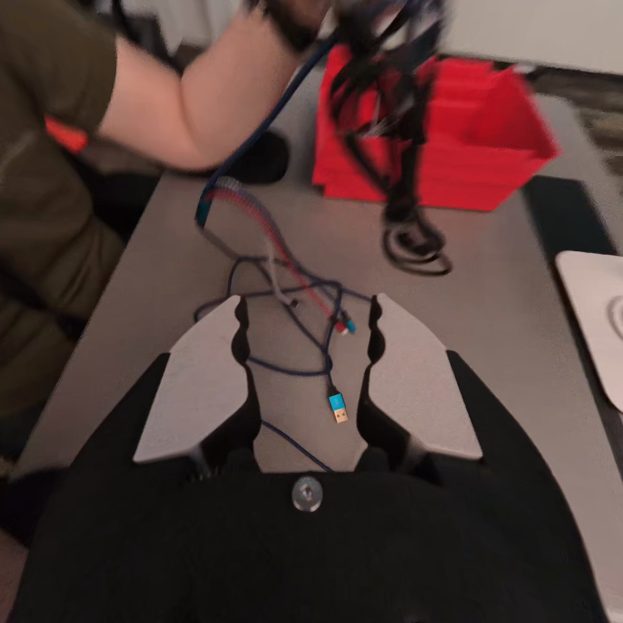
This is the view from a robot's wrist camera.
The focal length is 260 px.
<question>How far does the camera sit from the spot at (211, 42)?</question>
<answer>Approximately 203.0 centimeters.</answer>
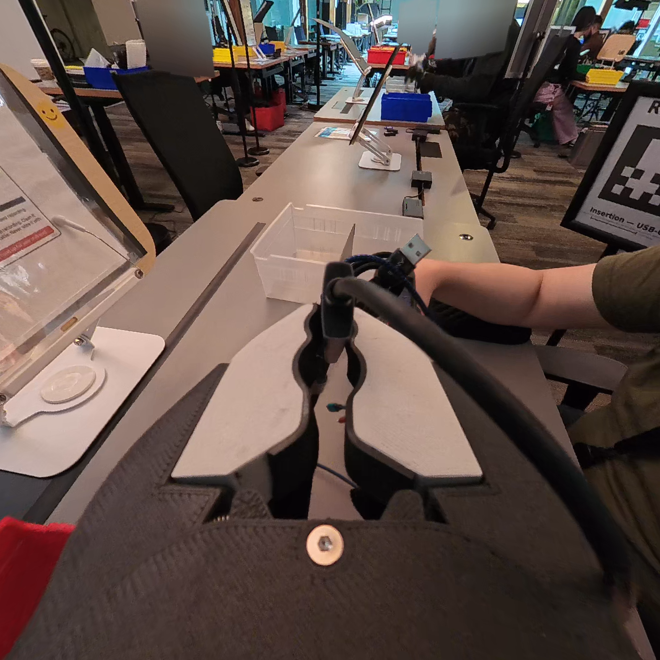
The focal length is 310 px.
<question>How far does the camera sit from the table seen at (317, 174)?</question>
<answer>Approximately 118.0 centimeters.</answer>
